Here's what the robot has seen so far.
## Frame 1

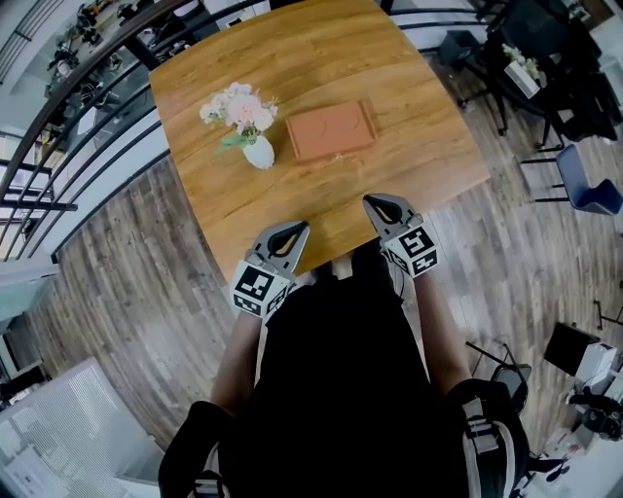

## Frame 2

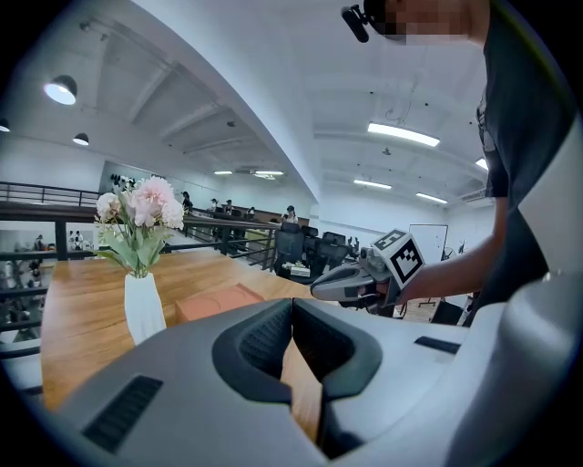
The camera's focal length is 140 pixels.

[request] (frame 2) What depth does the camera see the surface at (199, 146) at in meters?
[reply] Around 4.4 m.
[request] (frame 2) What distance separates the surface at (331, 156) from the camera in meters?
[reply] Around 4.2 m.
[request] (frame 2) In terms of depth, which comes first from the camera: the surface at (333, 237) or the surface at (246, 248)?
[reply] The surface at (333, 237).
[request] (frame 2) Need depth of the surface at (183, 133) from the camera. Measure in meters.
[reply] Around 3.5 m.
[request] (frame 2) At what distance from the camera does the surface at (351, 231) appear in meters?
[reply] Around 5.7 m.
